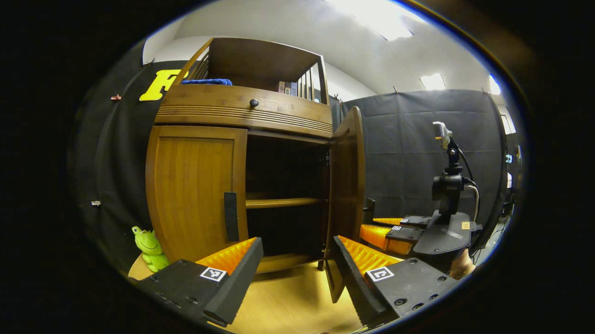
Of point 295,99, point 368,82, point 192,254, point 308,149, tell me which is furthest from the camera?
point 368,82

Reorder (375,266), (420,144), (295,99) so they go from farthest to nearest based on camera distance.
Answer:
(420,144)
(295,99)
(375,266)

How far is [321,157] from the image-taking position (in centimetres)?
57.5

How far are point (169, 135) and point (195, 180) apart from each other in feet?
0.520

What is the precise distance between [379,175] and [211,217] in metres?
1.203

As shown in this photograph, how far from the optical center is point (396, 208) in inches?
38.34

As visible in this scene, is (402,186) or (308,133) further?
(402,186)

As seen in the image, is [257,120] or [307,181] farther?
[307,181]

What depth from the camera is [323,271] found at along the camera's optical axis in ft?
1.607

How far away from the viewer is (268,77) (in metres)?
0.790

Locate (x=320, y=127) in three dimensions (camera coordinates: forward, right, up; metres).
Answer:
(0.488, 0.080, 0.154)

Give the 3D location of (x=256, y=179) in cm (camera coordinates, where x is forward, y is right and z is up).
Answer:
(78.3, -22.2, -7.6)

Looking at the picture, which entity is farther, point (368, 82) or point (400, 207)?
point (368, 82)

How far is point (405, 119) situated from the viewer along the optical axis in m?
0.981

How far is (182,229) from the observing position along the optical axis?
0.278m

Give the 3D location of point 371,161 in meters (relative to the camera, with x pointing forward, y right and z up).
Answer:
(1.170, 0.632, 0.058)

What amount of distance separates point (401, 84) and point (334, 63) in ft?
4.485

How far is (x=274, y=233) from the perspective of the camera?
76.7cm

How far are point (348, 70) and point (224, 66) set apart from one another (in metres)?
2.117

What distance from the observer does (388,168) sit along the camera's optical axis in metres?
1.066

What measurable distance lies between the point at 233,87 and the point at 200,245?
0.536 meters

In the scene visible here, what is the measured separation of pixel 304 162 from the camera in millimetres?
714

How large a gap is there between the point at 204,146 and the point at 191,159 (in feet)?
0.164
